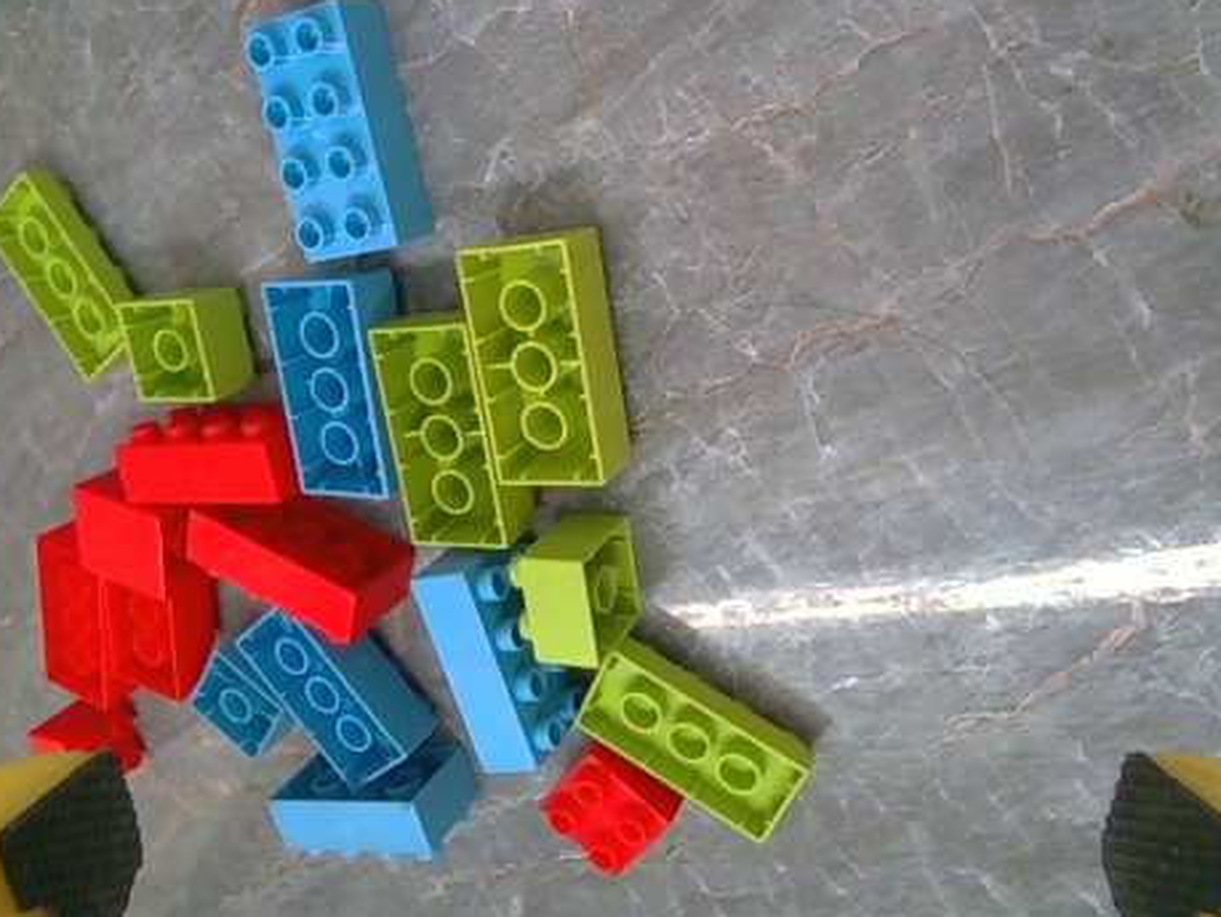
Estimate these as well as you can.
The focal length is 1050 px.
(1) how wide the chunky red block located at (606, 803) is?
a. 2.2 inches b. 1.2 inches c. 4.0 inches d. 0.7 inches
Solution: b
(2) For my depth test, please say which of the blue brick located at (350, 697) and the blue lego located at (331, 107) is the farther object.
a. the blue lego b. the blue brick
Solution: b
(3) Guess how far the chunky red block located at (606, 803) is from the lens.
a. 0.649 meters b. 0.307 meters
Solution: b
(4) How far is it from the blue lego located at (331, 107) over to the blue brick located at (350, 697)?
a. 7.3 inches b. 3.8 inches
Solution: a
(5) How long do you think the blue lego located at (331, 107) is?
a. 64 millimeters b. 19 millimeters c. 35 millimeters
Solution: a
